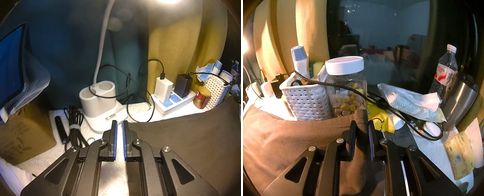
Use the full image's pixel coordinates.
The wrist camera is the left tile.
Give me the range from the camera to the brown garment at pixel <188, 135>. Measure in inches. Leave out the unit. 6.4
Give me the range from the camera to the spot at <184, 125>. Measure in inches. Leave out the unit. 7.4
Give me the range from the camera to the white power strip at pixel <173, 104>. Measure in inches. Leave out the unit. 9.1
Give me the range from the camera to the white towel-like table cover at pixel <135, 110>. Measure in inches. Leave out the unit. 10.0
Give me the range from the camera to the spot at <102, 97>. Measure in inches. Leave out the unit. 7.8
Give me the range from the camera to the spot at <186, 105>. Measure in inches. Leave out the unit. 10.0
